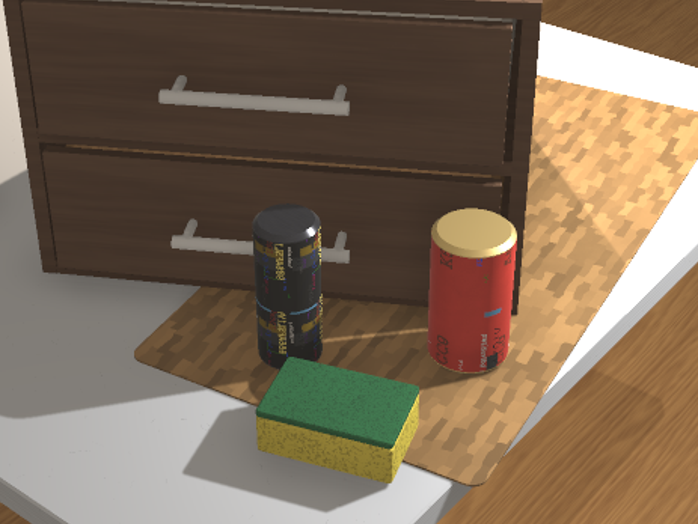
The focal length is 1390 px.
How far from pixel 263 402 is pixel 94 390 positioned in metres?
0.161

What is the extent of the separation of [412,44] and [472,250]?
164 millimetres

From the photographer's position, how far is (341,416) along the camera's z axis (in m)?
1.032

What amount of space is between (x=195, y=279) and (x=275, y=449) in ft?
0.723

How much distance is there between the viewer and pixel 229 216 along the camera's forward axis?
3.837 feet

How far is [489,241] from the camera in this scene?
1.075 meters

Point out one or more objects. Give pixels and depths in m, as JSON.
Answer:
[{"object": "sponge", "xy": [338, 419], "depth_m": 1.029}, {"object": "can", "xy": [288, 283], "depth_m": 1.082}]

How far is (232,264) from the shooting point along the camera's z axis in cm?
119.8

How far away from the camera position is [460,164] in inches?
44.18

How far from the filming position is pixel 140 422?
1089 millimetres

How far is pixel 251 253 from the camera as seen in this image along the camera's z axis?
1.145 m

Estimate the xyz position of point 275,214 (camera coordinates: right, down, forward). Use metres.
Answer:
(-0.058, -0.037, 1.084)

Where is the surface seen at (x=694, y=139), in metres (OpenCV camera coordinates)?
(0.352, -0.126, 1.442)

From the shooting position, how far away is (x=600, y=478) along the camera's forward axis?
2391 millimetres
